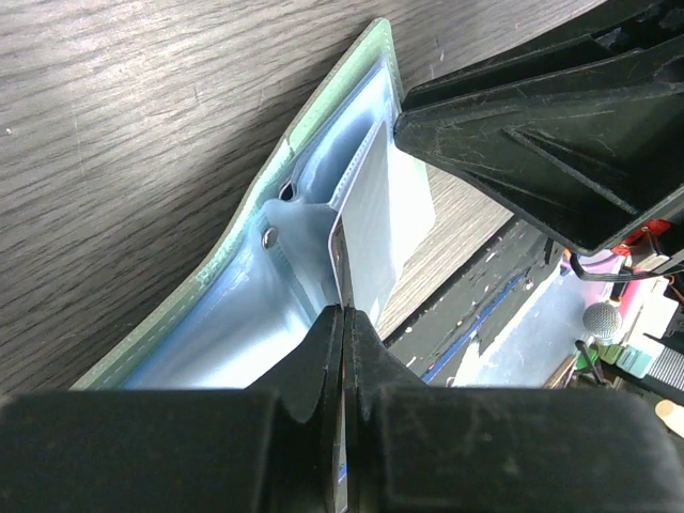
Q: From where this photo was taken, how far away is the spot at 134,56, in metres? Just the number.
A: 0.099
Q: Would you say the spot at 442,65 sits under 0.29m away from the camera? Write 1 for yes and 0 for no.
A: 1
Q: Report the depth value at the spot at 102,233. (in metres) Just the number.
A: 0.109
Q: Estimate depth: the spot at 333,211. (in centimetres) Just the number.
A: 12.9
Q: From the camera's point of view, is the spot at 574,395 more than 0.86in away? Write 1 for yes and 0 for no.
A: 1
